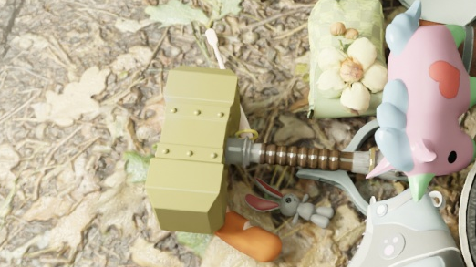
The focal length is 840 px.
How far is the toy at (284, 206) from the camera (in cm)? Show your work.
Edges: (247, 194), (329, 224)
Actual span ≈ 11.0 cm
Span in pixels = √((329 - 247)² + (224 - 194)²) = 87 px
Depth = focal length · actual span / span in pixels = 840 · 11.0 / 87 = 106.2 cm
